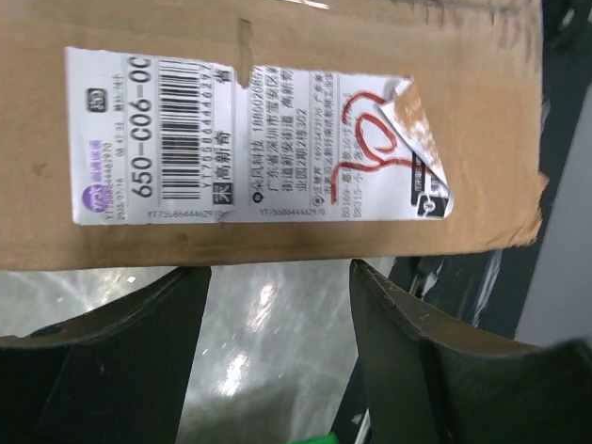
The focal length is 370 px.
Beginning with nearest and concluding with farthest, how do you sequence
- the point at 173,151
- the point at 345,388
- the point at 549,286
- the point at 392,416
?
the point at 392,416
the point at 173,151
the point at 345,388
the point at 549,286

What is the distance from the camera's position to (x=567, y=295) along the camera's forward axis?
395 millimetres

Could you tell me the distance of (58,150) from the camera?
0.100 meters

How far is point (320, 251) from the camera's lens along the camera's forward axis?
124 mm

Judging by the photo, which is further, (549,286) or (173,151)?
(549,286)

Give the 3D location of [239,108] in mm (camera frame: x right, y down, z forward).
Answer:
(-18, -35, 114)

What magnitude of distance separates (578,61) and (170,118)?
0.476 m

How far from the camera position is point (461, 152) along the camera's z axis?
138 mm

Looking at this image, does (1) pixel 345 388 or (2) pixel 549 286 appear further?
(2) pixel 549 286

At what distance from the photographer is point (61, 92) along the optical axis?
100 mm

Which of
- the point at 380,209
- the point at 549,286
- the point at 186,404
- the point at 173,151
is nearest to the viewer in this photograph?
the point at 173,151

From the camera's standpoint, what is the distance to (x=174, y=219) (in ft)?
0.360

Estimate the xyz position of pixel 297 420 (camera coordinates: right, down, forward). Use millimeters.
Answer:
(2, 170, 313)

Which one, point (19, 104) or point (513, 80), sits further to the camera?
point (513, 80)

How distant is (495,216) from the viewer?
14.4 centimetres

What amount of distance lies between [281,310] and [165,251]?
214mm

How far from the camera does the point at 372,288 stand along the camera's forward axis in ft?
0.364

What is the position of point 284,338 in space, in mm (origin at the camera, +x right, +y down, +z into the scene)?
(-10, 98, 311)

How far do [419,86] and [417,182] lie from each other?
34 mm

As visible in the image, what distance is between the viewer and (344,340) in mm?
326

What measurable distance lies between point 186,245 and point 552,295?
1.374 feet

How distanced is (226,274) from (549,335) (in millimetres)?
345
